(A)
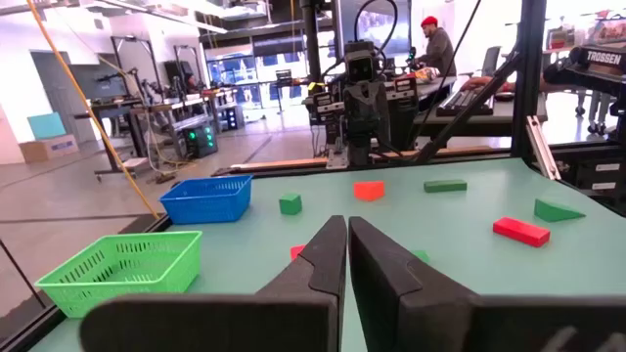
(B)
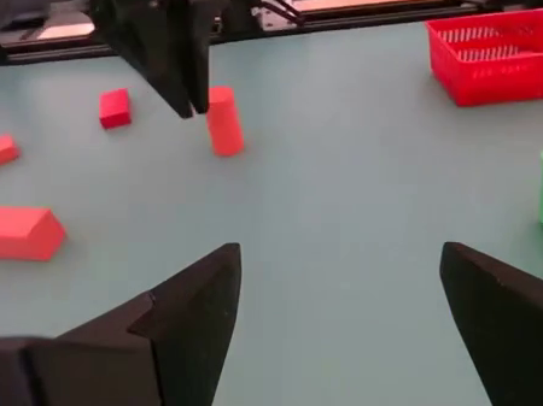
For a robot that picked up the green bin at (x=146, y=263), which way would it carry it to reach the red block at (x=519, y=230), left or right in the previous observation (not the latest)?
right
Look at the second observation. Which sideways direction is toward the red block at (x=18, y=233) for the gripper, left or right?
left
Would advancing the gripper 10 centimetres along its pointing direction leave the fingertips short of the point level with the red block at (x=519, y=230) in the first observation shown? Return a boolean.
true
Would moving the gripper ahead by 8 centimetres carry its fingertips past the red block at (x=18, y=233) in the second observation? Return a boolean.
false
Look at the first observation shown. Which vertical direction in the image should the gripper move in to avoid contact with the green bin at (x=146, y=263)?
up
